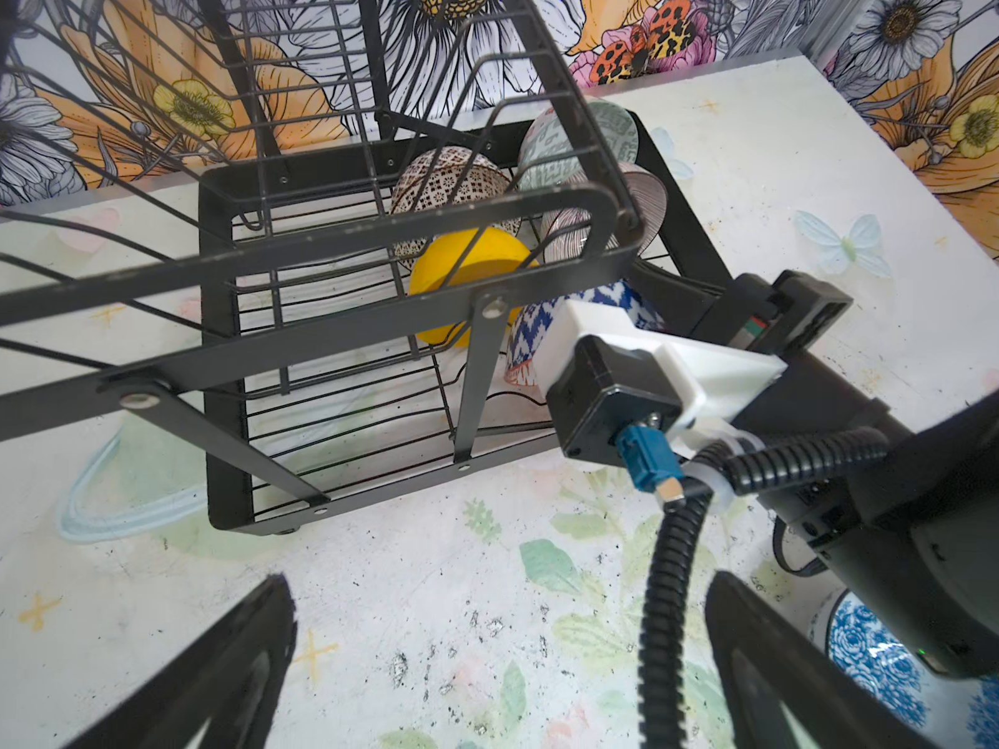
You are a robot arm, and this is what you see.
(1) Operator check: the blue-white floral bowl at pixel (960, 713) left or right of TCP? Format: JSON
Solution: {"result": "right"}
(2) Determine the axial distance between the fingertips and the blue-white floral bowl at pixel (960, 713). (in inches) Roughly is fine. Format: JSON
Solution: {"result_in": 3}
